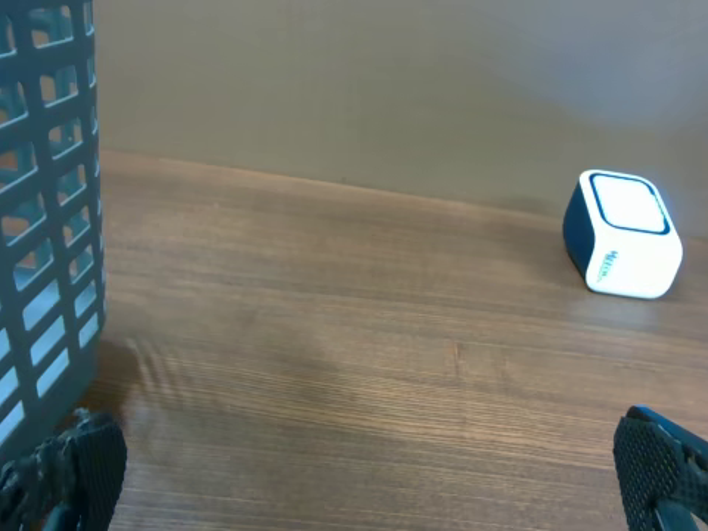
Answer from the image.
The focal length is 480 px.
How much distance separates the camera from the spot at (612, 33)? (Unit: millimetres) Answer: 497 millimeters.
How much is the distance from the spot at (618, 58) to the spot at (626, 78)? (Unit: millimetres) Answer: 26 millimeters.
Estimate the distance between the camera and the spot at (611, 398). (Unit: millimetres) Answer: 349 millimeters.
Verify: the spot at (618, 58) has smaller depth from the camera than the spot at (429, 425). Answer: No.
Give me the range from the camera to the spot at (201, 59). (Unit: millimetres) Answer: 565 millimeters.
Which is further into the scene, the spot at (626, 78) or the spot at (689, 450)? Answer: The spot at (626, 78).
